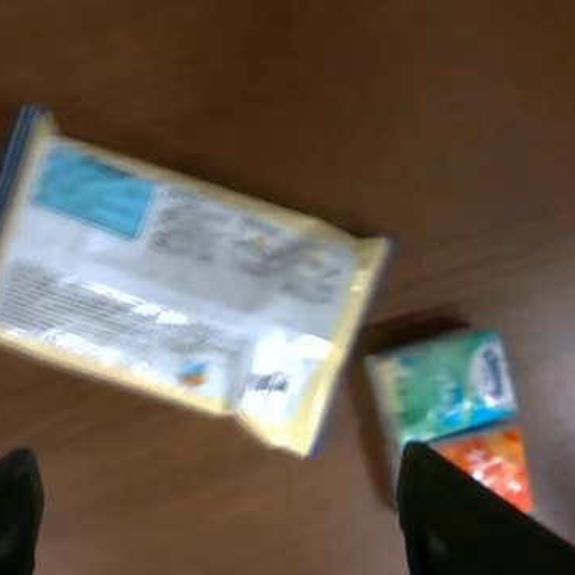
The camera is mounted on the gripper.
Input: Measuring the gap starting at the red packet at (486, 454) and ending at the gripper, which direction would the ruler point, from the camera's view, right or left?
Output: left
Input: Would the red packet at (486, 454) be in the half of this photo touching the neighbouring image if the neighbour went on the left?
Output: no
